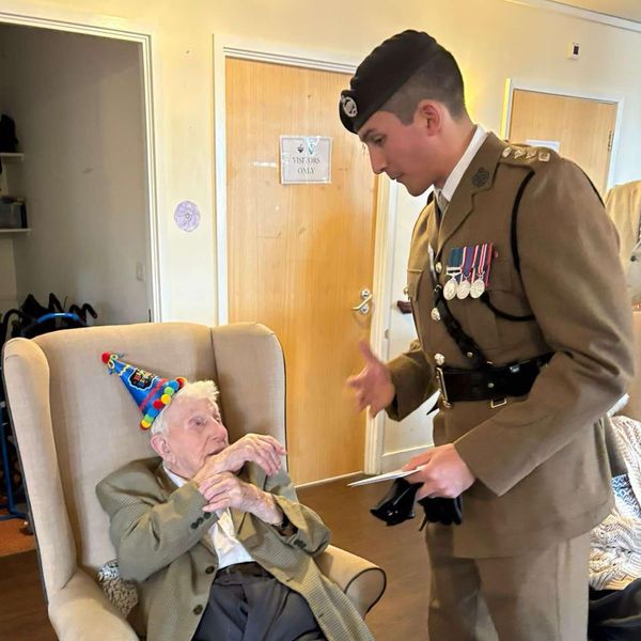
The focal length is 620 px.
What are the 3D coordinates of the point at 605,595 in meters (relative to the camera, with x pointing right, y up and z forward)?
(0.77, -0.74, 1.66)

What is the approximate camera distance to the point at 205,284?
253 cm

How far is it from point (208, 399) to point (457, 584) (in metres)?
0.71

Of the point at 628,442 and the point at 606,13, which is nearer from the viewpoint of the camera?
the point at 628,442

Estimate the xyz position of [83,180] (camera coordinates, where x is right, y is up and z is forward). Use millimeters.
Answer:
(-1226, 728, 3205)

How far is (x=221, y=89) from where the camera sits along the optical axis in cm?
240

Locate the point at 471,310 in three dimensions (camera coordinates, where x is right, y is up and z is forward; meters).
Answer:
(0.28, 0.02, 1.13)

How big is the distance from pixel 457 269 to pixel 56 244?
3145 millimetres

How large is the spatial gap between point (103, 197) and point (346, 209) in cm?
119

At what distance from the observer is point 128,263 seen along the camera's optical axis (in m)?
2.81

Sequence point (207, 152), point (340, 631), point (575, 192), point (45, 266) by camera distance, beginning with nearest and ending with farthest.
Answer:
point (575, 192) < point (340, 631) < point (207, 152) < point (45, 266)

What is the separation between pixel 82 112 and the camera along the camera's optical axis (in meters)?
3.09

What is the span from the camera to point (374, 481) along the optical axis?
127cm

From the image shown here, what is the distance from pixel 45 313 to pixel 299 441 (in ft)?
4.93

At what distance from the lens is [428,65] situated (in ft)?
3.60

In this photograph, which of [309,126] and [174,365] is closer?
[174,365]

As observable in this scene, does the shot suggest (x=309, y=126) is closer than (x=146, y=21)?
No

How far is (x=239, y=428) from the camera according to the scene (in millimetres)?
1666

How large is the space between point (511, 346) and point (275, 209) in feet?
5.71

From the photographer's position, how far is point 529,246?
3.34 feet

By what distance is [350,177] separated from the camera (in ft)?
9.29

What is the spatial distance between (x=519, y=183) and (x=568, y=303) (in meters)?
0.23

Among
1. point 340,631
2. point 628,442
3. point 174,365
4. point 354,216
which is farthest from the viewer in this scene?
point 354,216
